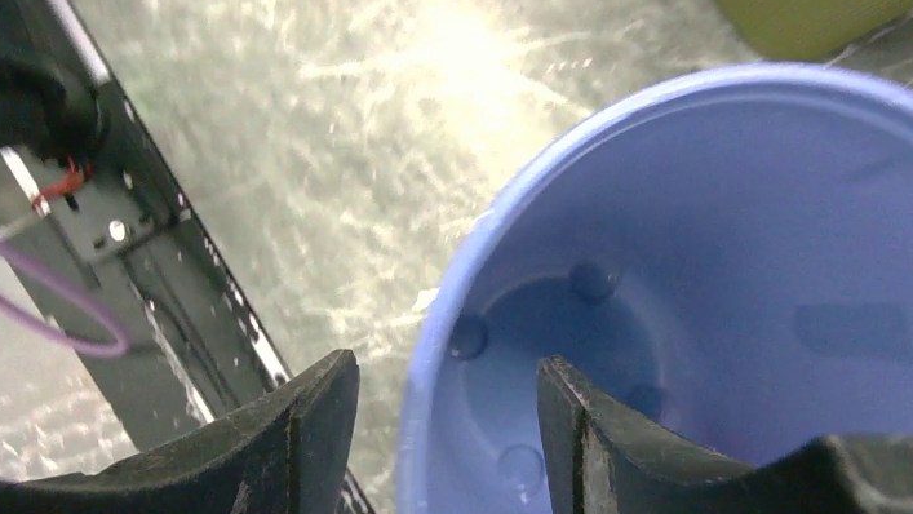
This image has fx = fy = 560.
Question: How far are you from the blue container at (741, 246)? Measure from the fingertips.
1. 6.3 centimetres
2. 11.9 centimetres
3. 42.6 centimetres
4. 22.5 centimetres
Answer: 4

